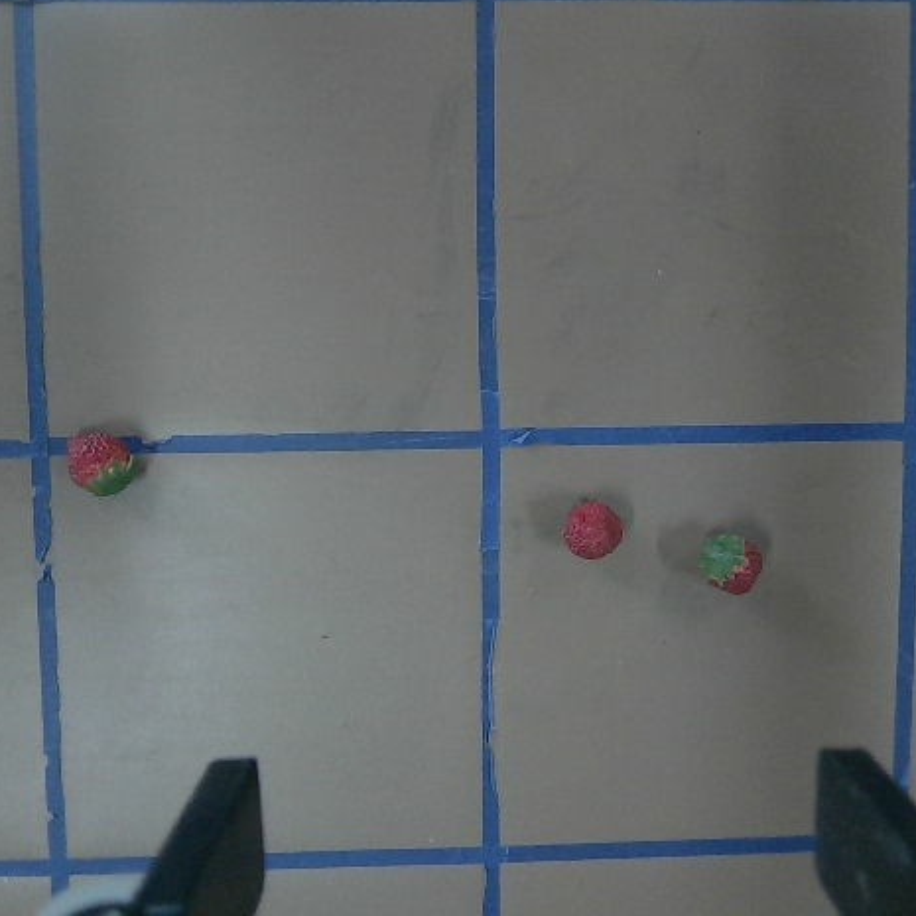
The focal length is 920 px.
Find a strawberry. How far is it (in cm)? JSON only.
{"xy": [103, 463], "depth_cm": 46.7}
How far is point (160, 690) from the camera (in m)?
0.505
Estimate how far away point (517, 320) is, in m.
0.497
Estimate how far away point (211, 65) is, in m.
0.480
